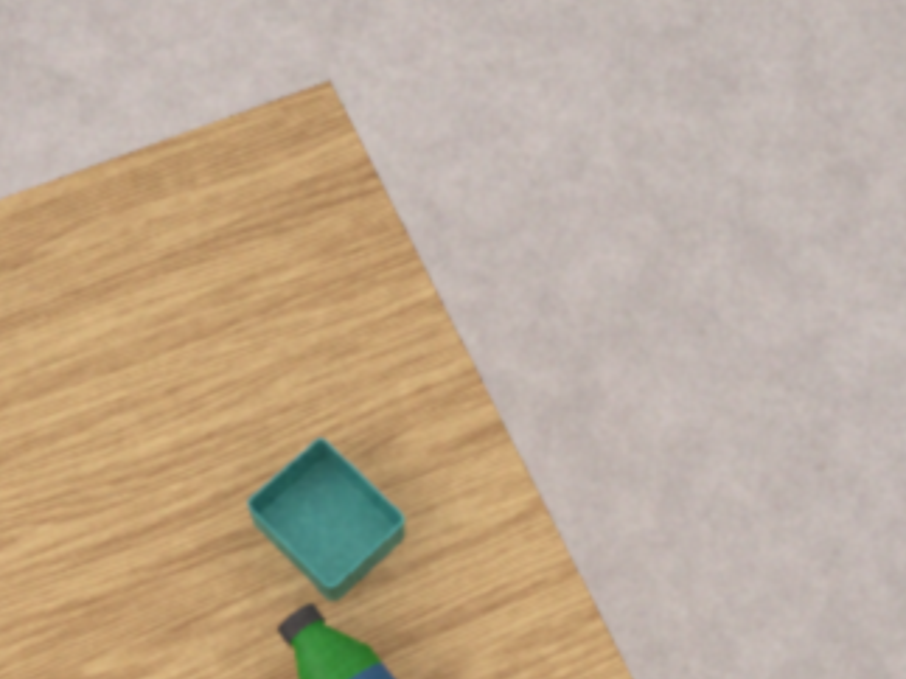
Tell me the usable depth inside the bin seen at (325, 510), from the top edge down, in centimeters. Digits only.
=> 3.5
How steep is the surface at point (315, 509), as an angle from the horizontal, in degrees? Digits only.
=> 0
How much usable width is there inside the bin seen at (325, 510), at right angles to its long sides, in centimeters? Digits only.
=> 6.8
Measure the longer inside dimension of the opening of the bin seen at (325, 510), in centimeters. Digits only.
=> 8.2
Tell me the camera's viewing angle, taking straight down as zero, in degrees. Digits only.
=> 26
